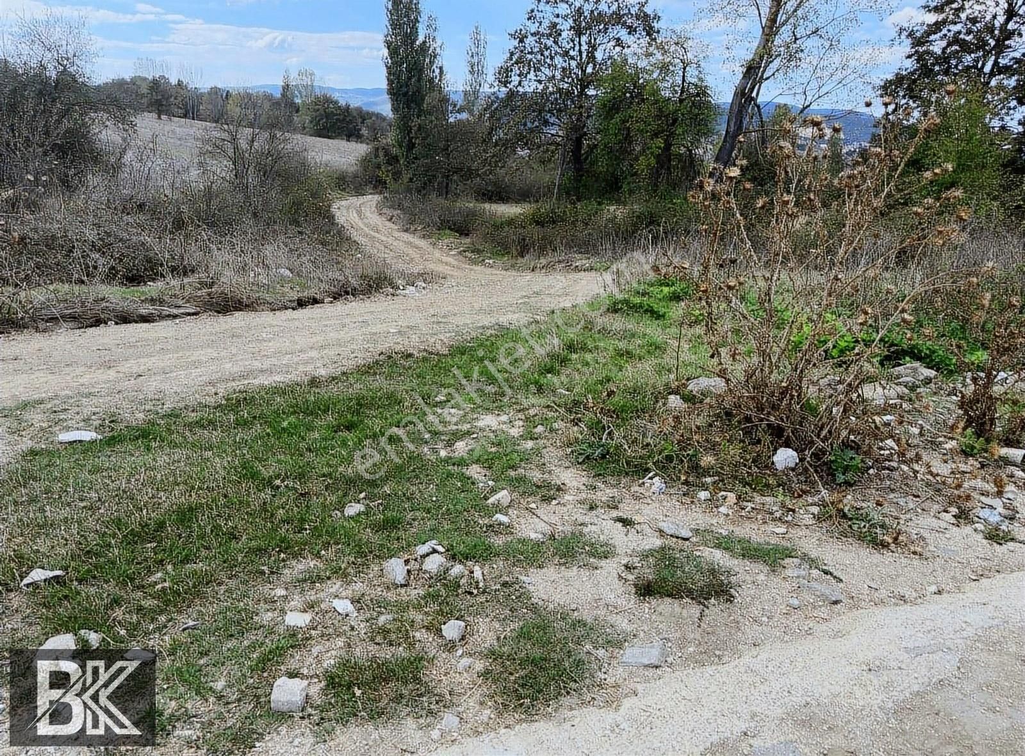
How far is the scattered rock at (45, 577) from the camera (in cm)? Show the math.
Edges: (20, 583), (63, 571)
Real span ~ 19.9 cm
Apparent span = sqrt((63 - 20)**2 + (583 - 571)**2) = 45 px
Focal length ~ 600 px
Distance = focal length * real span / apparent span = 600 * 19.9 / 45 = 265.3 cm
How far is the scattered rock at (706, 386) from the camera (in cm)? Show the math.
Edges: (686, 386), (726, 387)
Real span ~ 33.2 cm
Apparent span = sqrt((726 - 686)**2 + (387 - 386)**2) = 40 px
Distance = focal length * real span / apparent span = 600 * 33.2 / 40 = 498.0 cm
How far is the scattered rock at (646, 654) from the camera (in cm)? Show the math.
Edges: (622, 654), (667, 654)
Real span ~ 17.8 cm
Apparent span = 667 - 622 = 45 px
Distance = focal length * real span / apparent span = 600 * 17.8 / 45 = 237.3 cm
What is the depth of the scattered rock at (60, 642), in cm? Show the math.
Edges: (39, 648), (76, 647)
Real span ~ 14.4 cm
Apparent span = sqrt((76 - 39)**2 + (648 - 647)**2) = 37 px
Distance = focal length * real span / apparent span = 600 * 14.4 / 37 = 233.5 cm
